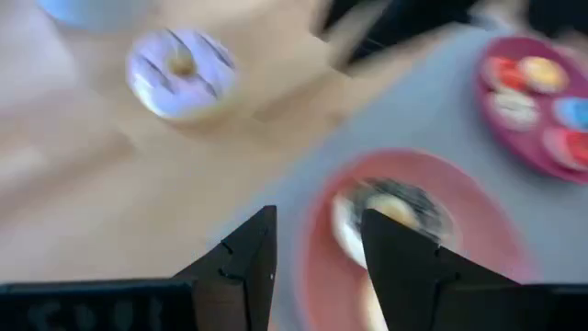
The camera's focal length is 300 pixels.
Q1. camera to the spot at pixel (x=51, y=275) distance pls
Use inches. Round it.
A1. Approx. 8 inches

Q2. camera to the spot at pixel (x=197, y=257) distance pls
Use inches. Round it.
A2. Approx. 9 inches

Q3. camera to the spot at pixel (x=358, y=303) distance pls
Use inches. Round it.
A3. Approx. 9 inches

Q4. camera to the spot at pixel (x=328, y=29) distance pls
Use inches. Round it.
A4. Approx. 9 inches

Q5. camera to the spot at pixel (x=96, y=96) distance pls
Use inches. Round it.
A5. Approx. 10 inches

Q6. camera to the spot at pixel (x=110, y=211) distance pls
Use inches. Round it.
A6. Approx. 9 inches

